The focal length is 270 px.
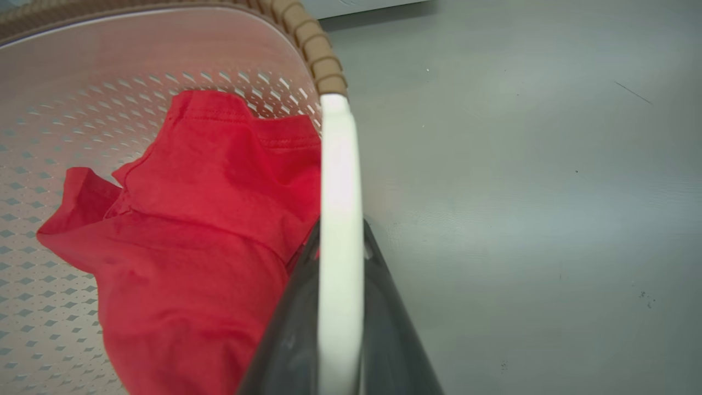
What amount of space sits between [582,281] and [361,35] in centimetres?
43.5

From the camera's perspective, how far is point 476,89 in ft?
1.172

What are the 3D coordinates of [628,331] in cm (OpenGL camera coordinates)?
(29.1, -12.0, -27.3)

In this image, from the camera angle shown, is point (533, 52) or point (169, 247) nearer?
point (169, 247)

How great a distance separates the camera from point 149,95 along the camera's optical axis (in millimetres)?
203

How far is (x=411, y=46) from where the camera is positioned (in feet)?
1.297

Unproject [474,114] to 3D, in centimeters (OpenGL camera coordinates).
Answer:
(15.5, 13.4, -34.6)

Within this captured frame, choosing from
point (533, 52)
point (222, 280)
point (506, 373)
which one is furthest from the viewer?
point (533, 52)

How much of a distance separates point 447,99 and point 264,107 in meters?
0.266

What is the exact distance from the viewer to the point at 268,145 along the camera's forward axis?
187 mm

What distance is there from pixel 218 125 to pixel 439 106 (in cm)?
29.7

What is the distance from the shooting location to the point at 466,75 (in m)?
0.367

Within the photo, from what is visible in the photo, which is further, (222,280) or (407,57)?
(407,57)

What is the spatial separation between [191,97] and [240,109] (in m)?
0.036

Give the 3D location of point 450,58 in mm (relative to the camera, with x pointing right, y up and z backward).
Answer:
(137, 225, -377)

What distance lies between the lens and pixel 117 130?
0.224 meters

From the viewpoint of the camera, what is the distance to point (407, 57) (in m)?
0.395

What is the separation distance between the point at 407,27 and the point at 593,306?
0.428 meters

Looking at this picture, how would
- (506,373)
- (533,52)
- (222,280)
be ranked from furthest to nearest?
(533,52), (506,373), (222,280)

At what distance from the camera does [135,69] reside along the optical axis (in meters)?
0.184

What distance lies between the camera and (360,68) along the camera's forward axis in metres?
0.410

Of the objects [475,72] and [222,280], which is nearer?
[222,280]

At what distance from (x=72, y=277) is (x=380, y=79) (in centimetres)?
41.8
